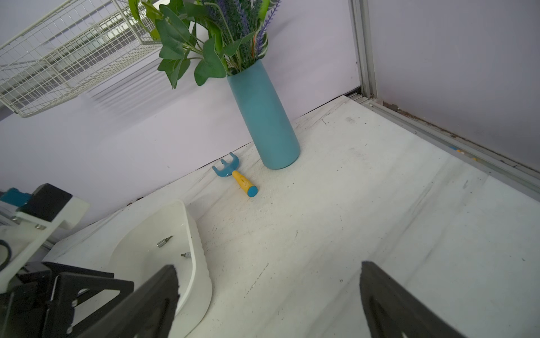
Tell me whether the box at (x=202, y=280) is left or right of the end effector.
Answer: Left
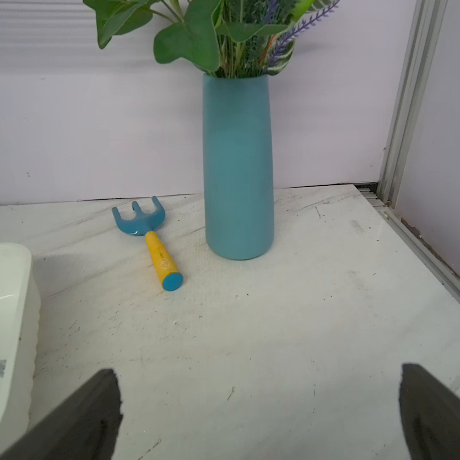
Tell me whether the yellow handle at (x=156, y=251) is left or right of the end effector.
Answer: Left
